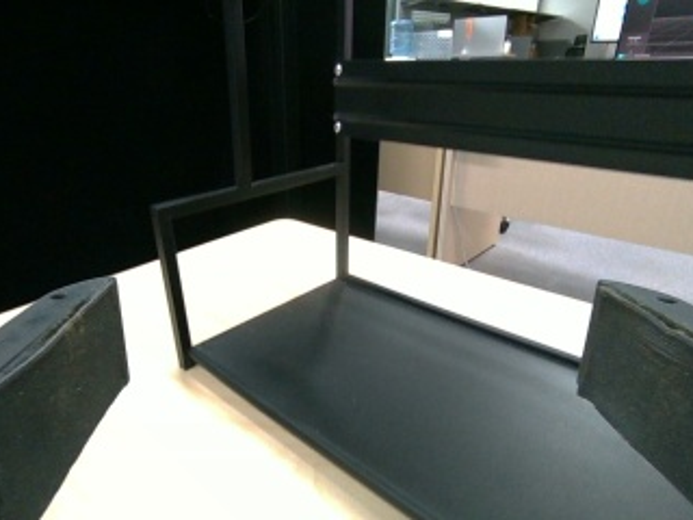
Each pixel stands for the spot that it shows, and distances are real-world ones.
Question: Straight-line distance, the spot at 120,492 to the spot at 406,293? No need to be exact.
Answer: 0.31 meters

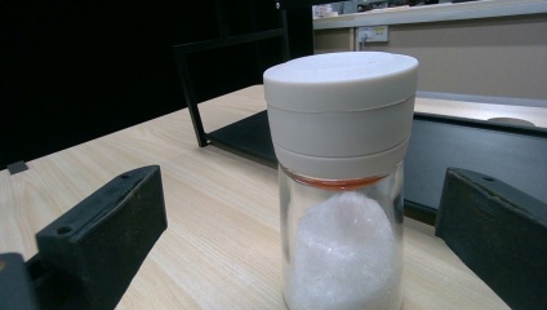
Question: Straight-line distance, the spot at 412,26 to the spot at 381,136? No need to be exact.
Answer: 1.59 meters

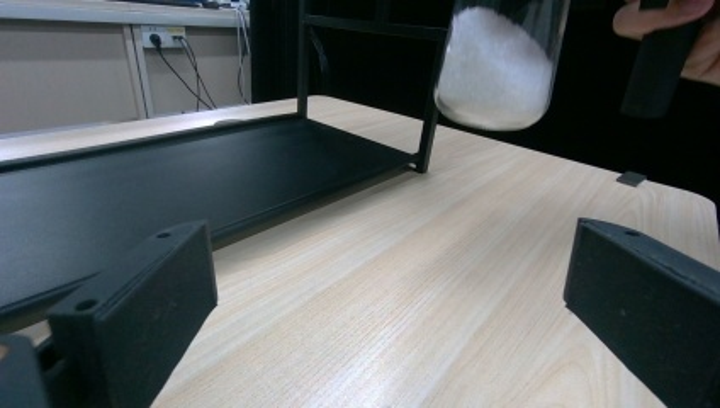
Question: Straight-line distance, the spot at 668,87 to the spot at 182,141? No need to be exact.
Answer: 0.44 meters

